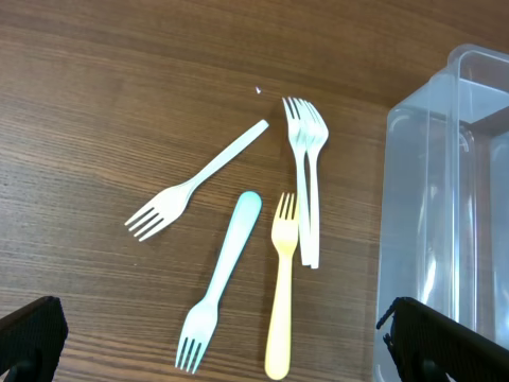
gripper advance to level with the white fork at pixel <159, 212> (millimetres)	188
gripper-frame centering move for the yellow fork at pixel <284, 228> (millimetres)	51 to the right / 98 down
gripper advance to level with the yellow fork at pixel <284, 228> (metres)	0.20
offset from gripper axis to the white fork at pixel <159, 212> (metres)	0.06 to the left / 0.07 down
